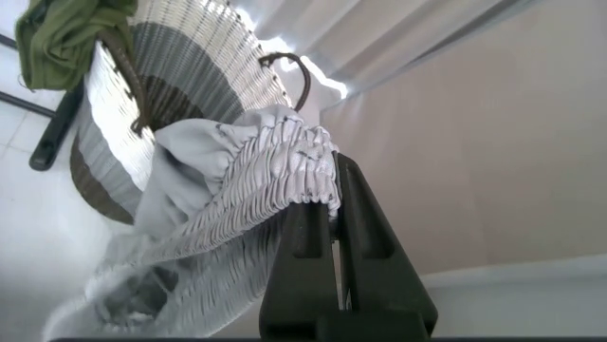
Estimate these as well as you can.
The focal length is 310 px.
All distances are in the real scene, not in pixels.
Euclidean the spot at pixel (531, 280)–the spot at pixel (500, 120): 45.1 cm
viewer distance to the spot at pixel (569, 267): 68.1 cm
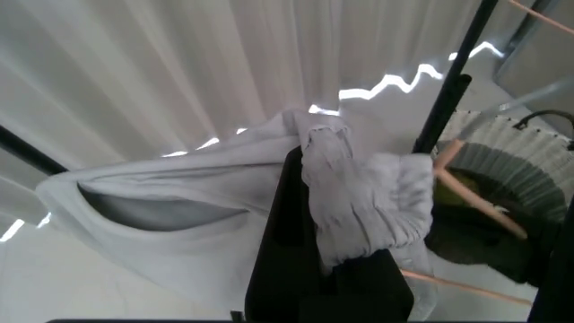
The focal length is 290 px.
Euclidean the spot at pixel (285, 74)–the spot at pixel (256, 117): 26.3 cm
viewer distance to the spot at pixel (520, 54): 136.2 cm
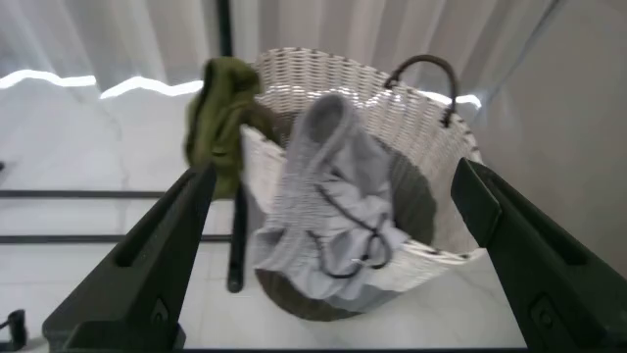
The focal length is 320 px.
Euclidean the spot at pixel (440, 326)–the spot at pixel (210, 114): 70.4 cm
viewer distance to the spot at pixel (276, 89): 67.5 cm
